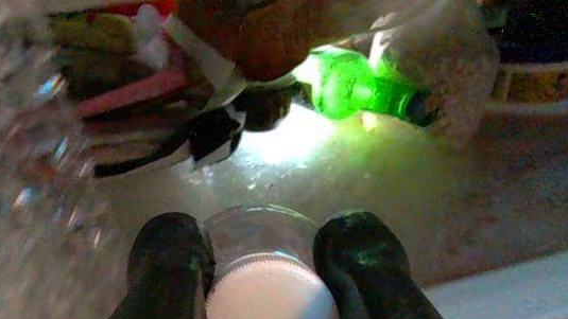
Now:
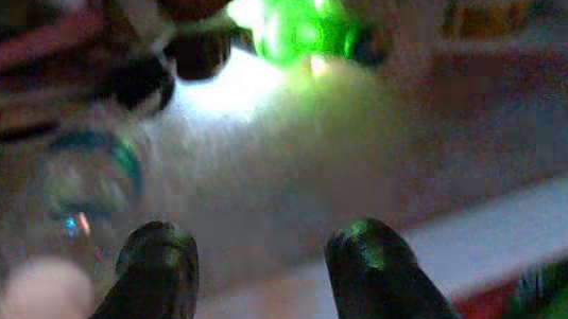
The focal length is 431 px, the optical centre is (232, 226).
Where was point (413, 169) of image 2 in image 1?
[463, 221]
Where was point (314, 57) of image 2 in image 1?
[368, 114]
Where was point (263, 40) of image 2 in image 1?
[321, 97]
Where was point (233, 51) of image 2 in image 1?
[292, 105]
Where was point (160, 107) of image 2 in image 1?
[229, 153]
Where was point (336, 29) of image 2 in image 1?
[389, 89]
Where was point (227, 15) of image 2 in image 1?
[290, 74]
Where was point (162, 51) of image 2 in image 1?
[231, 103]
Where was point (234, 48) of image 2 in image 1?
[293, 102]
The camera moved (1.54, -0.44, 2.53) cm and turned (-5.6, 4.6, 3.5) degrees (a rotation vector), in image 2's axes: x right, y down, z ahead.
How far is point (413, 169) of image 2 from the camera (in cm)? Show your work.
Match in image 1: (463, 221)
Lens distortion: small
Without the rotation = (463, 221) rotated by (5.6, -4.6, -3.5) degrees = (420, 167)
Disparity in x = 420 - 413 = 7 px, too small to triangulate
Estimated depth ≈ 23.8 cm
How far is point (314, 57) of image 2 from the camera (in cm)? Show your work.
Match in image 1: (368, 114)
Lens distortion: small
Without the rotation = (368, 114) rotated by (5.6, -4.6, -3.5) degrees = (326, 63)
Disparity in x = 326 - 314 = 12 px
Pixels from centre = 326 - 232 = 94 px
Depth = (focal length · move right - pixels from centre · move ahead) / disparity = (431 · 1.54 - 94 · 2.53) / 12 = (663.74 - 237.82) / 12 = 425.92 / 12 = 35.5 cm
